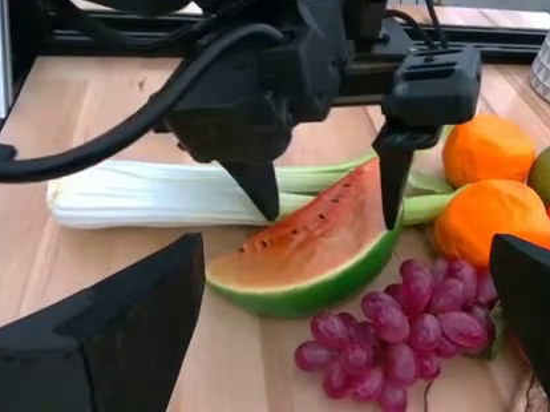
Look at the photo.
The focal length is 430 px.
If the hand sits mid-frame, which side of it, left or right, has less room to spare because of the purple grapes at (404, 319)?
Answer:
Right.
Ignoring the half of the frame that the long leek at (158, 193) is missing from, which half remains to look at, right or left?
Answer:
Left.
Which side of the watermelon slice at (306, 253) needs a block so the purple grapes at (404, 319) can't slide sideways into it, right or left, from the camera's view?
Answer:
Right.
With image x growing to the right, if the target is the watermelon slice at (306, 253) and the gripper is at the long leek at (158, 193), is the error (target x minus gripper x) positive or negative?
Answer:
Positive.
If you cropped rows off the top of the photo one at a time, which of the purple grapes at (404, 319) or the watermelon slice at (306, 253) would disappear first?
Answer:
The watermelon slice.
